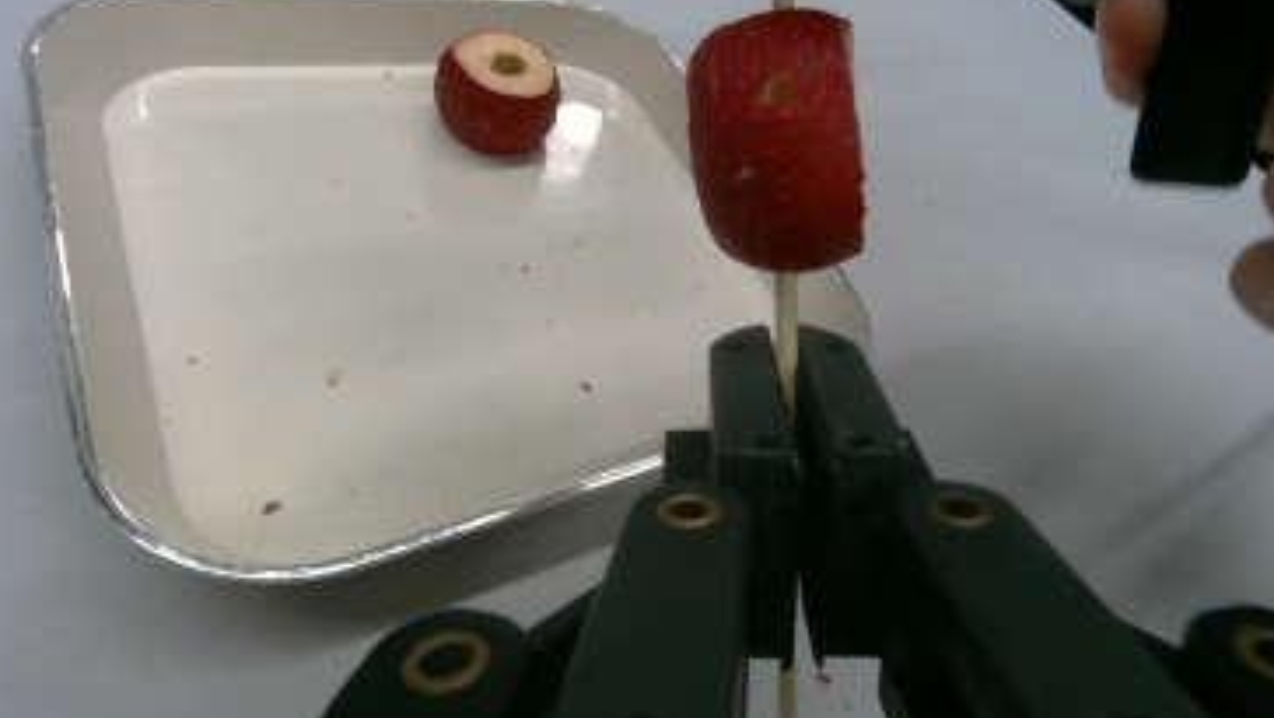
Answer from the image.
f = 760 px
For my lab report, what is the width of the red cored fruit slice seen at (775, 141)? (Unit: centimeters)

It's about 1.8 cm across.

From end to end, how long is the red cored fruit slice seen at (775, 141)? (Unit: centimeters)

Looks like 2.7 cm.

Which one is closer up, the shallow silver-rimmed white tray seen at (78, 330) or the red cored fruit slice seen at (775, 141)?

The red cored fruit slice is closer to the camera.

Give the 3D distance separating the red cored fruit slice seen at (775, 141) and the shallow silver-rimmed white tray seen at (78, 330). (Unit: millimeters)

It comes to 115 mm.

